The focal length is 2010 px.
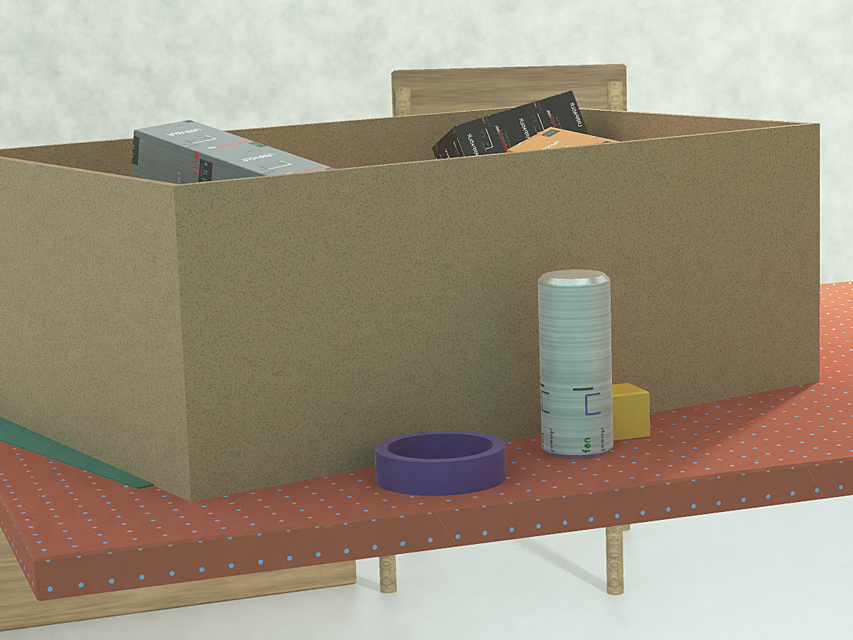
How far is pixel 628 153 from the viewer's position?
5.142 ft

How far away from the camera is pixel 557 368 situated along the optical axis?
1463 mm

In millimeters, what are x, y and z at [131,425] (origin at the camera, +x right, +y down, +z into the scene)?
(-215, 77, 1459)

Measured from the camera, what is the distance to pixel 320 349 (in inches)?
56.45

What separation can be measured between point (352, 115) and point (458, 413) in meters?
2.815

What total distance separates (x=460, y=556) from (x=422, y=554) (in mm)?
70

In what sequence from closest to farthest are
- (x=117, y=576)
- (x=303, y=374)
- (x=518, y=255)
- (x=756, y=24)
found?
(x=117, y=576)
(x=303, y=374)
(x=518, y=255)
(x=756, y=24)

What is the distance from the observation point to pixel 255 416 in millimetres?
1411

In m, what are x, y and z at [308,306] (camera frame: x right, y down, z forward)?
(-0.083, -0.009, 1.424)

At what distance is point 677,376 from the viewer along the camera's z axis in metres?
1.625

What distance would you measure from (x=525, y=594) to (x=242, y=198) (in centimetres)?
204.0

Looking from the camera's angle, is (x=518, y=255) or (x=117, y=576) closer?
(x=117, y=576)

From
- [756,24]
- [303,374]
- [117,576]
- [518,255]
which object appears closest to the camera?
[117,576]

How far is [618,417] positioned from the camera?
1520 millimetres

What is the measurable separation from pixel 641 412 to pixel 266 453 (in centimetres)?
29.8

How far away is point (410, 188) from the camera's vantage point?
145.9cm

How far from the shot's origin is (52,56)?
4.332 meters

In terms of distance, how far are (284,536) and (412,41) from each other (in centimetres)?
299.8

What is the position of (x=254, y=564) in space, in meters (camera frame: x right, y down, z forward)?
(-0.113, 0.161, 1.316)

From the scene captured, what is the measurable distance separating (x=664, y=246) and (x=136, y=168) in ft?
1.463

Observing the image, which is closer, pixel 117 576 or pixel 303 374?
pixel 117 576

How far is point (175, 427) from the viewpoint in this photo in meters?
1.398

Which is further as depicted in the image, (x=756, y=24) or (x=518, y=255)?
(x=756, y=24)
